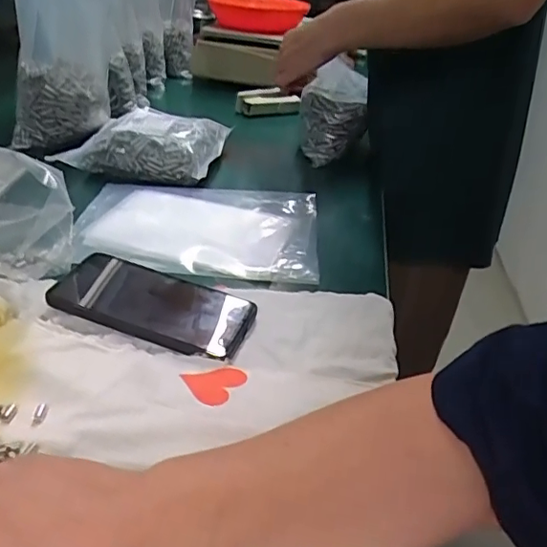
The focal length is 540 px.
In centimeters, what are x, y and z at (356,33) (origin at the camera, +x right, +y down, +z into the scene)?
(8.8, -25.6, 57.2)

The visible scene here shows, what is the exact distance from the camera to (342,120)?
77.4 centimetres

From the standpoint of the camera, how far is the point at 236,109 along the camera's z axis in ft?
3.177

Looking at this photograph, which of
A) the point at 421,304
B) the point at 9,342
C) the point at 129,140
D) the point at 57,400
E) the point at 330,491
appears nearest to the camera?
the point at 330,491

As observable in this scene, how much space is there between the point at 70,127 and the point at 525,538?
0.717 m

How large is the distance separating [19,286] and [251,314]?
0.199m

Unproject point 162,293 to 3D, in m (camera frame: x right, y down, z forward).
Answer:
(-0.095, 0.017, 0.459)

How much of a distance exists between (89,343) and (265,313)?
15.0 centimetres

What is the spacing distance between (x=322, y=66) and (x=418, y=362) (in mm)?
480

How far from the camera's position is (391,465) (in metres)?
0.271

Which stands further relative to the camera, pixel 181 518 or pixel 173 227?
pixel 173 227

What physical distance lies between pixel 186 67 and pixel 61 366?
90.8 centimetres

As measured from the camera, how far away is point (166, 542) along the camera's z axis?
0.232m

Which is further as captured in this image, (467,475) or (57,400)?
(57,400)

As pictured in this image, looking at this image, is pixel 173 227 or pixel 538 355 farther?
pixel 173 227

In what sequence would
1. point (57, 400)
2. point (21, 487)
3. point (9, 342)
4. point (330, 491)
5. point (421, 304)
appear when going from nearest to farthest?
point (21, 487), point (330, 491), point (57, 400), point (9, 342), point (421, 304)

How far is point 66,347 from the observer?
402 mm

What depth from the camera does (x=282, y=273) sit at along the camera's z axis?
523 mm

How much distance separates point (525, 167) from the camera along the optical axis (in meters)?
0.785

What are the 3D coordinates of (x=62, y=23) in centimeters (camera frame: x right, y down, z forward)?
(-27.9, -33.1, 70.9)

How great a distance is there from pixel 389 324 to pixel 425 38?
11.45 inches

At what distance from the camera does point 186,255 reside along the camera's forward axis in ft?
1.745

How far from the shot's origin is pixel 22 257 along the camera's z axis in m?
0.506
